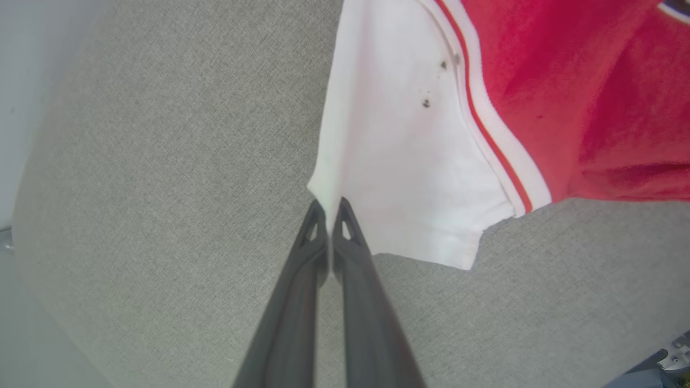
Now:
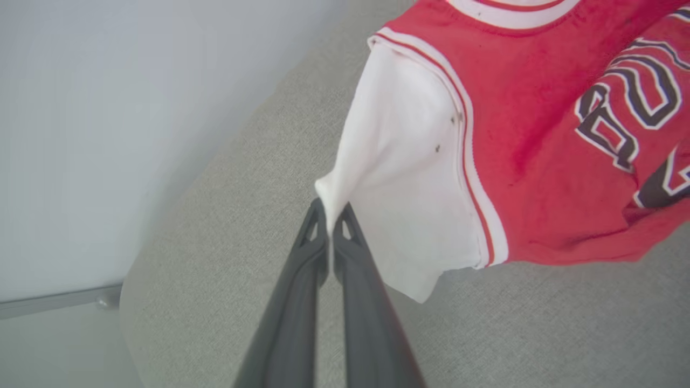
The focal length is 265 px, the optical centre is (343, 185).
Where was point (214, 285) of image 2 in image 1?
[112, 232]
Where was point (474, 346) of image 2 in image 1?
[451, 295]
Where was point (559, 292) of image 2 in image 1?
[567, 231]
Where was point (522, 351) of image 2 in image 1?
[508, 298]
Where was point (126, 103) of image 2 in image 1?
out of view
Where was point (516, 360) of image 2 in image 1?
[500, 307]
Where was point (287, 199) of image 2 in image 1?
[189, 106]
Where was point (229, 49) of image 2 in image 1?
out of view
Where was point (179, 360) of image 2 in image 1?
[96, 318]
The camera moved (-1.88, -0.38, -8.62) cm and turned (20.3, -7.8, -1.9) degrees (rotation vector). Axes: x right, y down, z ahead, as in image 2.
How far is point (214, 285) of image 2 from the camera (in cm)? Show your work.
In image 1: (112, 232)
Lens distortion: too large to triangulate
Depth ≈ 29.6 cm
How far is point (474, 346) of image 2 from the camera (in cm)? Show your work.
In image 1: (451, 295)
Lens distortion: small
Without the rotation = (451, 295) rotated by (-20.3, 7.8, 1.9) degrees = (527, 454)
Shift in y = 454 - 346 = 108 px
Pixels from centre = 454 - 185 = 269 px
Depth = (focal length · move down - pixels from centre · move ahead) / shift = (265 · (-0.38) - 269 · (-8.62)) / 108 = (-100.7 - (-2318.78)) / 108 = 2218.08 / 108 = 20.5 cm
